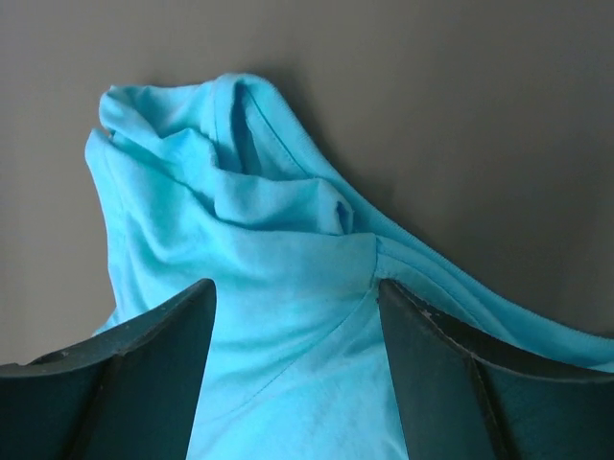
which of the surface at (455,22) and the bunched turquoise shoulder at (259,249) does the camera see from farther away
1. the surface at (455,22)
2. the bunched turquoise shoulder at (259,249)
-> 2. the bunched turquoise shoulder at (259,249)
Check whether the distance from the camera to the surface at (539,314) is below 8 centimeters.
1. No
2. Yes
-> 1. No
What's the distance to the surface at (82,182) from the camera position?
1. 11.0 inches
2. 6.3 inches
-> 1. 11.0 inches
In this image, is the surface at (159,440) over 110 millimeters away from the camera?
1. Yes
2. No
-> 2. No
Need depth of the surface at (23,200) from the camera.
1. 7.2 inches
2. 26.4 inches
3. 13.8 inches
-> 3. 13.8 inches
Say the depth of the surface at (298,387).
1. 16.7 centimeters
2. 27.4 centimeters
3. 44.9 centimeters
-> 1. 16.7 centimeters
